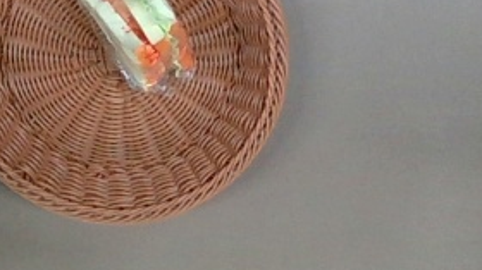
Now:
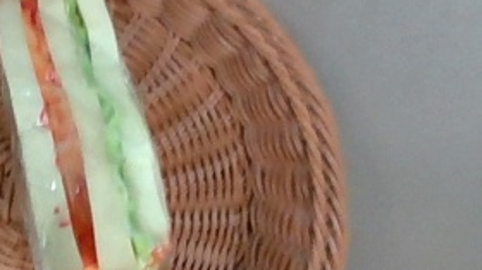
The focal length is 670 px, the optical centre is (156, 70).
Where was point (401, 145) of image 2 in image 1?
out of view
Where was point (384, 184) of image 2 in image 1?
out of view
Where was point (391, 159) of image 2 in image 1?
out of view
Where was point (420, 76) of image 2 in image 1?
out of view
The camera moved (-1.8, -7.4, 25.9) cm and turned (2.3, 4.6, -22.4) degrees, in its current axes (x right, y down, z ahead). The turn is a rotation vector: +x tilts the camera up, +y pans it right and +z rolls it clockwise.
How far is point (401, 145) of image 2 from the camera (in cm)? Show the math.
Same point in image 1: out of view, so can't triangulate
Depth by eye ≈ 35.5 cm
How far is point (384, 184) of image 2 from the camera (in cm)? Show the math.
Same point in image 1: out of view, so can't triangulate
Depth by eye ≈ 35.8 cm
